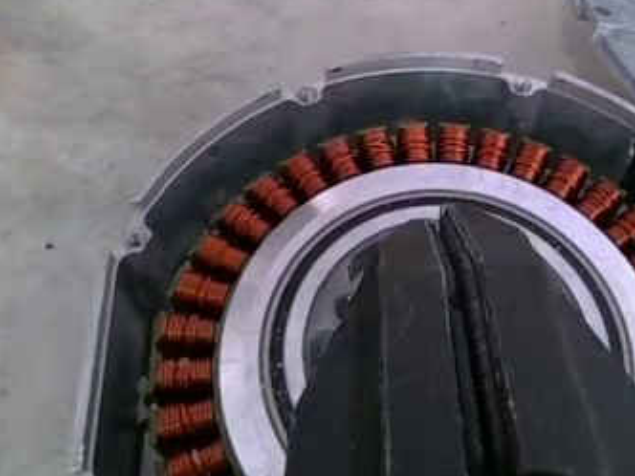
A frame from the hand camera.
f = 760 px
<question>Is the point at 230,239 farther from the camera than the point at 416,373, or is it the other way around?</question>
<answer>point at 230,239</answer>
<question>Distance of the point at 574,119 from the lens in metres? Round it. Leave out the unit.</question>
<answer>0.12</answer>
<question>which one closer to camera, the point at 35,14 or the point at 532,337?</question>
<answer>point at 532,337</answer>
